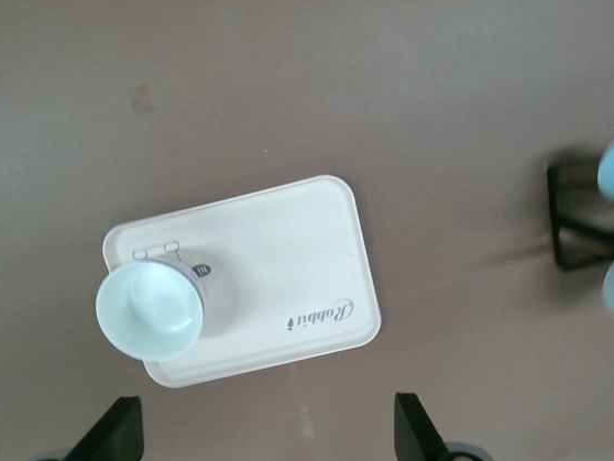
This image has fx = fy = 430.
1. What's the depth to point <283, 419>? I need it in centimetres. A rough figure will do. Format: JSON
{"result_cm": 57}
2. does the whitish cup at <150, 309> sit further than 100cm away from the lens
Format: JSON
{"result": false}
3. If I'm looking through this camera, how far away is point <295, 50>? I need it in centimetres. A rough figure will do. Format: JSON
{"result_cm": 46}
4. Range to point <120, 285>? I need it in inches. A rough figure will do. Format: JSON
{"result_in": 19}
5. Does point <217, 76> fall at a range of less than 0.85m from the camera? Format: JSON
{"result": true}
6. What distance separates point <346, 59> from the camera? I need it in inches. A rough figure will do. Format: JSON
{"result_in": 18}
